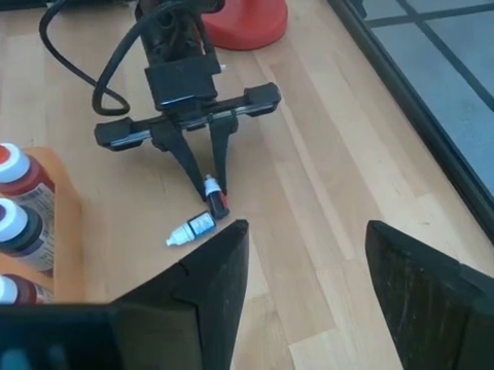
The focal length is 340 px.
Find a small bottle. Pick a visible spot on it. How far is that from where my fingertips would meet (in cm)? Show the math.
Where the fingertips would meet: at (309, 241), depth ≈ 10.9 cm
Small bottle: at (5, 222), depth ≈ 22.2 cm
Ahead = object depth - fingertip depth = 22.2 - 10.9 = 11.3 cm
Right of the fingertips ≈ -19.3 cm
Down from the fingertips ≈ 0.7 cm
Total distance = sqrt(ahead^2 + right^2 + down^2) = sqrt(11.3^2 + (-19.3)^2 + 0.7^2) = 22.4 cm
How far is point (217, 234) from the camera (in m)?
0.091
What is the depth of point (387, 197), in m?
0.372
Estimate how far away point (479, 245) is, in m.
0.353
